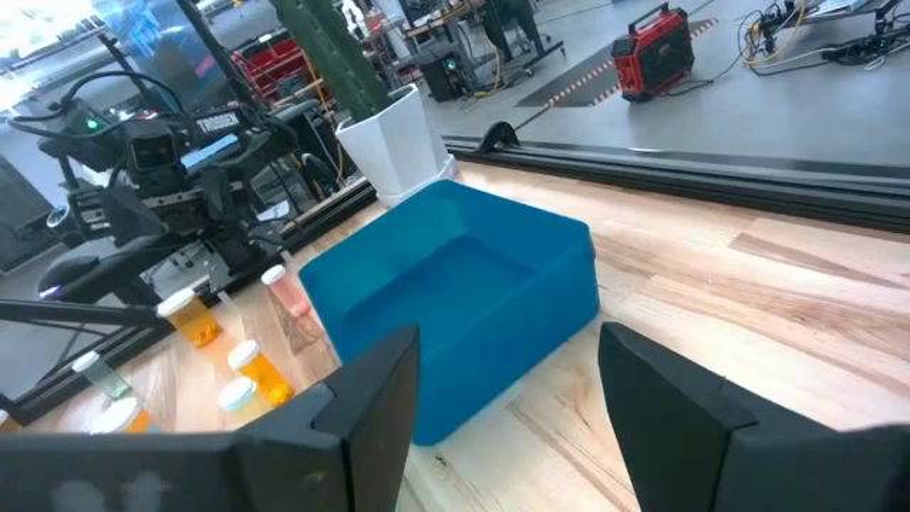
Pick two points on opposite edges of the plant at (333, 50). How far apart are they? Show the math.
True size ~ 6.5 cm
Endpoints: (314, 64), (351, 37)
Size in pixels = sqrt((351 - 314)**2 + (64 - 37)**2) = 46 px
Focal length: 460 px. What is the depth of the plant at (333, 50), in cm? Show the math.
Depth = focal length * true size / size in pixels = 460 * 6.5 / 46 = 65.0 cm
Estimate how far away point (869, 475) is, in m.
0.041
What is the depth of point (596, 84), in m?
4.255
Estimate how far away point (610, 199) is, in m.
0.467
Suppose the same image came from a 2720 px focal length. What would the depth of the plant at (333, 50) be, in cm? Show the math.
Depth = focal length * true size / size in pixels = 2720 * 6.5 / 46 = 384.3 cm
